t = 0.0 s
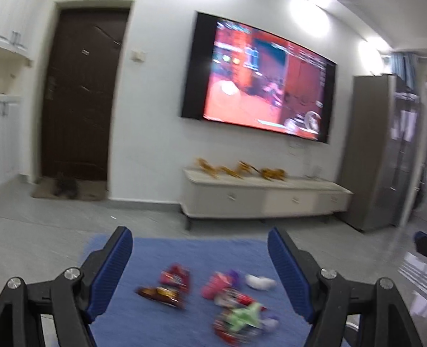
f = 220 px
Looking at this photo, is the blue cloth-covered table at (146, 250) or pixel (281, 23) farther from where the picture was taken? pixel (281, 23)
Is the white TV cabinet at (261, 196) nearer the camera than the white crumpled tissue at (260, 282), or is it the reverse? white crumpled tissue
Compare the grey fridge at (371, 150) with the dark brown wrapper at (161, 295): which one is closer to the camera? dark brown wrapper
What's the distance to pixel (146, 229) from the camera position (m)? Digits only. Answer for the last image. 1.53
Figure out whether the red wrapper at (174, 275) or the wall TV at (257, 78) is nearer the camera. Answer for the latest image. red wrapper
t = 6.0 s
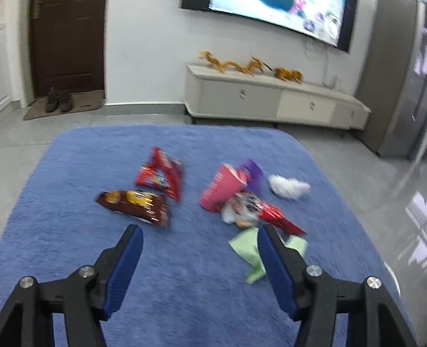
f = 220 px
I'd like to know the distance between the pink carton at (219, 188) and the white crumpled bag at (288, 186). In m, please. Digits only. 0.13
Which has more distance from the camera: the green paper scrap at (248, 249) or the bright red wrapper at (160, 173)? bright red wrapper
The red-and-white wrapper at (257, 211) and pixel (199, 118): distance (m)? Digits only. 1.32
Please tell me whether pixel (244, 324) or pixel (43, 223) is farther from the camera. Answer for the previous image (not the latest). pixel (43, 223)
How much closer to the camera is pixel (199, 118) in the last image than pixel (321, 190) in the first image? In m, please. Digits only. 0.44
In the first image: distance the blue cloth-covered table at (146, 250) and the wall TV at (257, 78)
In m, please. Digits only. 1.57
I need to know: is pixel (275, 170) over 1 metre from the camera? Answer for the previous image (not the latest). yep
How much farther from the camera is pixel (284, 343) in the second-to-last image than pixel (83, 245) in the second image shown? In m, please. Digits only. 0.09
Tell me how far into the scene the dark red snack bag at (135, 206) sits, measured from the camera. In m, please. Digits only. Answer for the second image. 0.26
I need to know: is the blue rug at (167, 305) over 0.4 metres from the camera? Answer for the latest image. nope
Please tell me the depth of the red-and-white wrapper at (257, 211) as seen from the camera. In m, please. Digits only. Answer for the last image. 0.28
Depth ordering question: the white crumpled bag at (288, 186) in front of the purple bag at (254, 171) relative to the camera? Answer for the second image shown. nope
